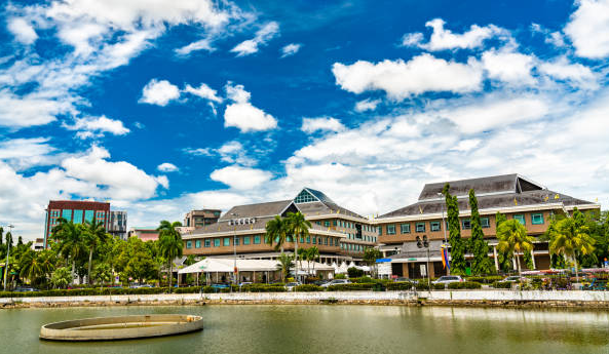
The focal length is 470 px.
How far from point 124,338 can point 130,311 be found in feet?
65.4

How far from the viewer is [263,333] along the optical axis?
27.2 metres

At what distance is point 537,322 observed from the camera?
28.0 metres

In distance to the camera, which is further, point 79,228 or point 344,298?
point 79,228

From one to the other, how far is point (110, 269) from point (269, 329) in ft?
195

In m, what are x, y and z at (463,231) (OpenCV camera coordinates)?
(25.97, 8.88, 77.20)

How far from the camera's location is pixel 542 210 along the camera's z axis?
7144cm

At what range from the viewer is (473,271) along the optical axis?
188 ft

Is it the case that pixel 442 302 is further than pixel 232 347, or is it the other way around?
pixel 442 302

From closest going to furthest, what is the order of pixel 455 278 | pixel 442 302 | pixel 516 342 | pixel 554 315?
1. pixel 516 342
2. pixel 554 315
3. pixel 442 302
4. pixel 455 278

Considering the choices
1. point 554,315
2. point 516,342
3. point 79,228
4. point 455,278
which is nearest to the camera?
point 516,342

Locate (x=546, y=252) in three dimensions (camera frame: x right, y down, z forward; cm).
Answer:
(3515, 1103, 6866)

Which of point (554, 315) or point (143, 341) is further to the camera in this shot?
point (554, 315)

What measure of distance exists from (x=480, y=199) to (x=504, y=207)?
5.78 meters

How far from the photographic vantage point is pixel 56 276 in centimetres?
6635

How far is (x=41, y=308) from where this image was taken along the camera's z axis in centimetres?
5127

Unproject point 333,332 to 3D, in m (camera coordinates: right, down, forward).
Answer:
(1.61, 8.75, 26.55)

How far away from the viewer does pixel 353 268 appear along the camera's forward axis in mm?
73836

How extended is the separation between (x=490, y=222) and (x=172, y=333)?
61.3m

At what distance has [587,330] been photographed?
24371 mm

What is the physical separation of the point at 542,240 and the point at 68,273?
68.6 meters

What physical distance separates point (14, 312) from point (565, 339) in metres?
48.0

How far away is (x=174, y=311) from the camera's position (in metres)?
42.6
